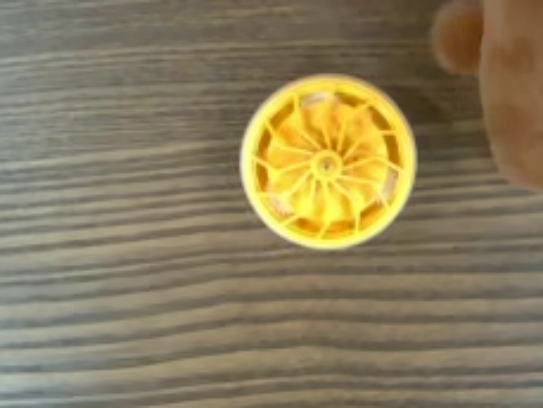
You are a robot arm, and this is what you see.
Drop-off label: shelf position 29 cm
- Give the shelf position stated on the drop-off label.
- 29 cm
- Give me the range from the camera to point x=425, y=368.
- around 25.9 cm
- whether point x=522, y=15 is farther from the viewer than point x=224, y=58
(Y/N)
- N
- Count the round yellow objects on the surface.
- There is one round yellow object.
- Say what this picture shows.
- A round yellow object with thin spokes around a central hub sits on a striped, wood-grain surface.
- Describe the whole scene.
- A yellow, wheel-like object rests on a grey-brown surface with a wavy wood-grain pattern. A blurry, tan or brownish shape comes in at the upper right edge. The rest of the surface is empty.
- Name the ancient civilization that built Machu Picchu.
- The Inca civilization built Machu Picchu.
